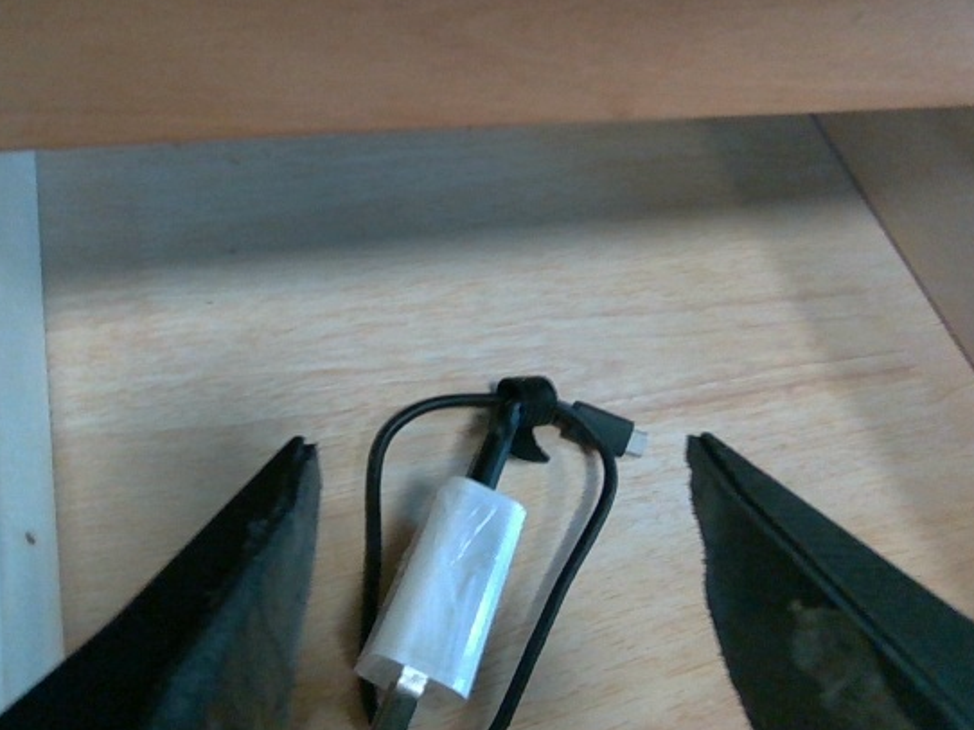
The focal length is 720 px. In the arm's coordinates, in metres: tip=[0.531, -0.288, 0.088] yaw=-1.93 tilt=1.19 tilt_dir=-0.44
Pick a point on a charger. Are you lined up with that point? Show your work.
Charger: at (444, 588)
Where the gripper would land if lowered straight down: (383, 620)
Error right in the image ≈ 0.014 m
Error up in the image ≈ 0.007 m
Image right, in the arm's axes = (cos(yaw), sin(yaw)) = (cos(-1.93), sin(-1.93)) = (-0.352, -0.936)
Image up, in the arm's axes = (-sin(yaw), cos(yaw)) = (0.936, -0.352)
Move = error right × image right + error up × image up = 0.014 × (-0.352, -0.936) + 0.007 × (0.936, -0.352) = (0.002, -0.016) m
Target = tip + move = (0.531, -0.288) + (0.002, -0.016) = (0.533, -0.304) m
Length of the move = √(0.002² + (-0.016)²) = 0.016 m
Lined up (within 0.02 m)? 0.016 < 0.02, so yes
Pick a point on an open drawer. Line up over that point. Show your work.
Open drawer: at (392, 319)
Where the gripper would land if lowered straight down: (383, 620)
Error right in the image ≈ 0.002 m
Error up in the image ≈ 0.108 m
Image right, in the arm's axes = (cos(yaw), sin(yaw)) = (cos(-1.93), sin(-1.93)) = (-0.352, -0.936)
Image up, in the arm's axes = (-sin(yaw), cos(yaw)) = (0.936, -0.352)
Move = error right × image right + error up × image up = 0.002 × (-0.352, -0.936) + 0.108 × (0.936, -0.352) = (0.100, -0.040) m
Target = tip + move = (0.531, -0.288) + (0.100, -0.040) = (0.631, -0.328) m
Length of the move = √(0.100² + (-0.040)²) = 0.108 m
Lined up to begin with (within 0.02 m)? 0.108 ≥ 0.02, so no
